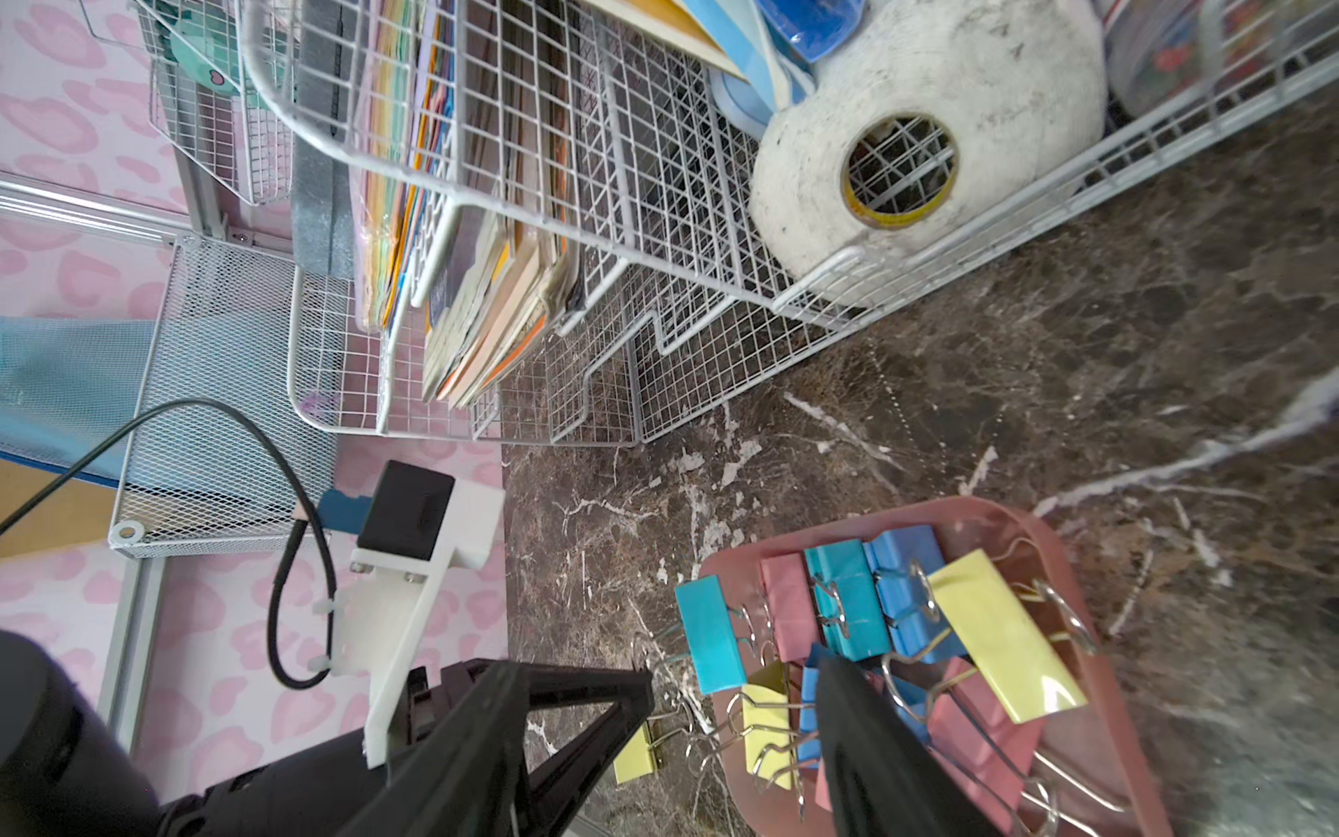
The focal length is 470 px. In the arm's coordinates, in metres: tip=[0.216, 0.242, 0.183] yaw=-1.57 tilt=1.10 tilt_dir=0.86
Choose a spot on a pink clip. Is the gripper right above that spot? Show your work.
Pink clip: at (783, 570)
Going straight down, the gripper lands at: (982, 606)
Gap right in the image ≈ -0.103 m
Gap up in the image ≈ 0.000 m
Image right, in the arm's axes = (cos(yaw), sin(yaw)) = (cos(-1.57), sin(-1.57)) = (0.001, -1.000)
Image up, in the arm's axes = (-sin(yaw), cos(yaw)) = (1.000, 0.001)
Move = gap right × image right + gap up × image up = -0.103 × (0.001, -1.000) + 0.000 × (1.000, 0.001) = (0.000, 0.103) m
New position = tip + move = (0.216, 0.242) + (0.000, 0.103) = (0.216, 0.345) m
Length of the move = √(0.000² + 0.103²) = 0.103 m
Lined up (within 0.02 m)? 0.103 ≥ 0.02, so no
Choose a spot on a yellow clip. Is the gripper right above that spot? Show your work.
Yellow clip: at (1015, 658)
Going straight down, the gripper lands at: (982, 606)
Gap right in the image ≈ 0.009 m
Gap up in the image ≈ -0.014 m
Image right, in the arm's axes = (cos(yaw), sin(yaw)) = (cos(-1.57), sin(-1.57)) = (0.001, -1.000)
Image up, in the arm's axes = (-sin(yaw), cos(yaw)) = (1.000, 0.001)
Move = gap right × image right + gap up × image up = 0.009 × (0.001, -1.000) + (-0.014) × (1.000, 0.001) = (-0.014, -0.009) m
New position = tip + move = (0.216, 0.242) + (-0.014, -0.009) = (0.202, 0.233) m
Length of the move = √((-0.014)² + (-0.009)²) = 0.017 m
Lined up (within 0.02 m)? 0.017 < 0.02, so yes
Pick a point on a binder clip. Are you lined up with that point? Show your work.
Binder clip: at (844, 582)
Going straight down, the gripper lands at: (982, 606)
Gap right in the image ≈ -0.064 m
Gap up in the image ≈ -0.001 m
Image right, in the arm's axes = (cos(yaw), sin(yaw)) = (cos(-1.57), sin(-1.57)) = (0.001, -1.000)
Image up, in the arm's axes = (-sin(yaw), cos(yaw)) = (1.000, 0.001)
Move = gap right × image right + gap up × image up = -0.064 × (0.001, -1.000) + (-0.001) × (1.000, 0.001) = (-0.001, 0.064) m
New position = tip + move = (0.216, 0.242) + (-0.001, 0.064) = (0.215, 0.306) m
Length of the move = √((-0.001)² + 0.064²) = 0.064 m
Lined up (within 0.02 m)? 0.064 ≥ 0.02, so no
